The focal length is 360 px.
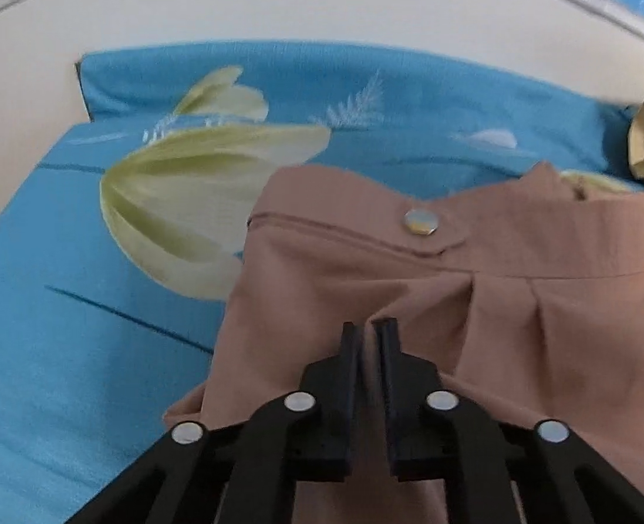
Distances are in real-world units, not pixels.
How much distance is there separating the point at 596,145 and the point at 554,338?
27.9cm

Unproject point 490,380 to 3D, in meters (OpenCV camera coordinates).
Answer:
(0.061, 0.045, 0.121)

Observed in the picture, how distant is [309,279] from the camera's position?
0.481 feet

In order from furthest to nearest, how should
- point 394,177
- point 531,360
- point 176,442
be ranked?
point 394,177, point 531,360, point 176,442

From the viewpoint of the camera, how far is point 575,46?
0.759 feet

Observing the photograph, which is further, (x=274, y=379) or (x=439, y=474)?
(x=274, y=379)

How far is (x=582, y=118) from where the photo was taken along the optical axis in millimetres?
272

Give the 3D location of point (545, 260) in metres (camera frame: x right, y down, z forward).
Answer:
(0.102, 0.000, 0.146)

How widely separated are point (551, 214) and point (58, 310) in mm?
278

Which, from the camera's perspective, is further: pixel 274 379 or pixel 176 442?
pixel 274 379

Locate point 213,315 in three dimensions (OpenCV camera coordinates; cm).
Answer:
(-5.6, 2.7, 18.2)

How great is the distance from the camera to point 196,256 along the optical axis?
0.20 m

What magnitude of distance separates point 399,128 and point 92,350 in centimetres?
27.7

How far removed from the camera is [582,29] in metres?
0.22

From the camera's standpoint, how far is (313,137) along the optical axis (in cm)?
25.9

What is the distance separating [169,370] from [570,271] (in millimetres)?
196

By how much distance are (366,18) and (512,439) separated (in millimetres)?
298

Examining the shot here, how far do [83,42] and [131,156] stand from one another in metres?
0.15

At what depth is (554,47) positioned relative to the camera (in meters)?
0.24

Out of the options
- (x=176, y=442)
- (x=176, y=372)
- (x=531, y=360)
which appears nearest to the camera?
(x=176, y=442)

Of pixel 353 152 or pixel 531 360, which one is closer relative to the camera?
pixel 531 360

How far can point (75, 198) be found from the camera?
0.22m

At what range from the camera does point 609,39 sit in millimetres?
215
